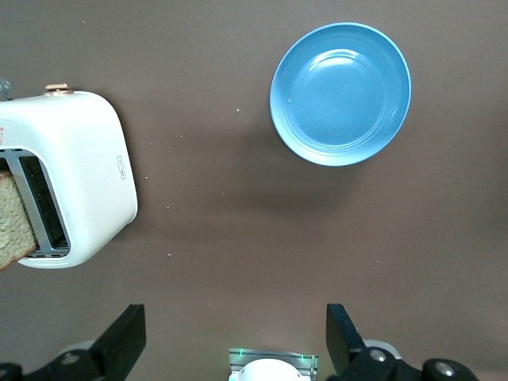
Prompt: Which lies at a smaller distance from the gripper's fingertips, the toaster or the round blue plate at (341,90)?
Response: the toaster

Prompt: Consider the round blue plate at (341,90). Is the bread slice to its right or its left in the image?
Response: left

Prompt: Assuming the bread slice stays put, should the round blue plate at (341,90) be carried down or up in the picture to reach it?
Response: down

